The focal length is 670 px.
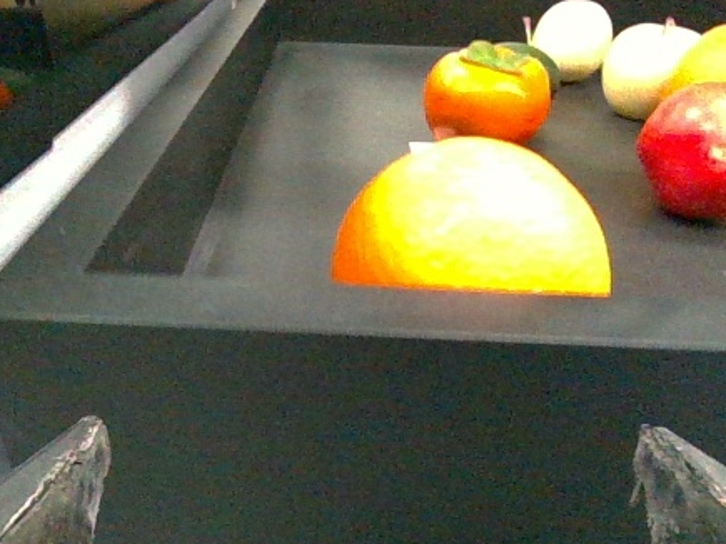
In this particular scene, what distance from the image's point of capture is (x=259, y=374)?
0.163 metres

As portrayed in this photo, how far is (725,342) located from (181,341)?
0.431 ft

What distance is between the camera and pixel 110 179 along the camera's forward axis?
23.2 centimetres

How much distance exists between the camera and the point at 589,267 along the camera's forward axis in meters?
0.204

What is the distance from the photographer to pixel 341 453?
17.4cm

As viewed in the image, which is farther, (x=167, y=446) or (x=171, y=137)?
(x=171, y=137)

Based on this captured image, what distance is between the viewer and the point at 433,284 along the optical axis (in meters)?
0.197

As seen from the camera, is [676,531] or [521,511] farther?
[521,511]

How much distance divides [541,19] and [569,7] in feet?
0.304

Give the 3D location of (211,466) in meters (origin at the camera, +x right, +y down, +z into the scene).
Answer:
(-0.041, 0.052, 0.174)

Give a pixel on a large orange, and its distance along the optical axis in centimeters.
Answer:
(471, 219), 20.0 centimeters

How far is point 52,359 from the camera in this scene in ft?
0.520

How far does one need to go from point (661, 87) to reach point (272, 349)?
0.447 metres

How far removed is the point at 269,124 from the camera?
518mm

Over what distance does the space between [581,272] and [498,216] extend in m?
0.030

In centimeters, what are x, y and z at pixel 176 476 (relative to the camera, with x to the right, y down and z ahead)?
(-5.1, 5.6, 17.5)

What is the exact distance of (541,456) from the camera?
17.5cm

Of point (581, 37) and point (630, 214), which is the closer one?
point (630, 214)
